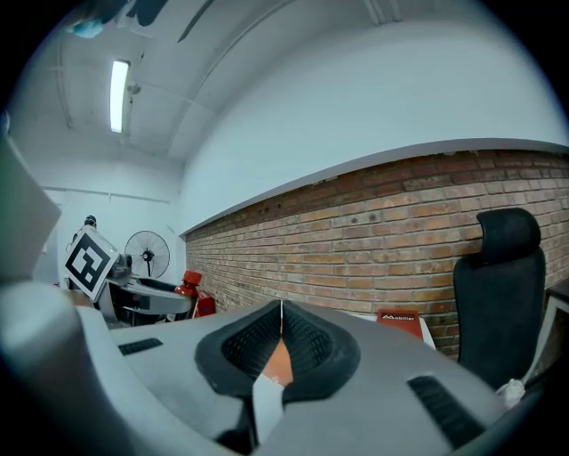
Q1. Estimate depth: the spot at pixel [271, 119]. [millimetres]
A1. The spot at pixel [271, 119] sits about 765 mm away.

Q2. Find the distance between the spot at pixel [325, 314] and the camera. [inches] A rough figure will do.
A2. Its depth is about 3 in.

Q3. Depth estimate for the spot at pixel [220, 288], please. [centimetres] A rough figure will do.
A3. I'd estimate 127 cm.

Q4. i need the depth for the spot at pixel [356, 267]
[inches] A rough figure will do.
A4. I'd say 22 in.

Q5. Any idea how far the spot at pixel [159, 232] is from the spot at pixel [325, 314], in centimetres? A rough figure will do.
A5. My estimate is 308 cm.

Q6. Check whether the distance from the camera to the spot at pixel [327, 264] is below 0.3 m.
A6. No

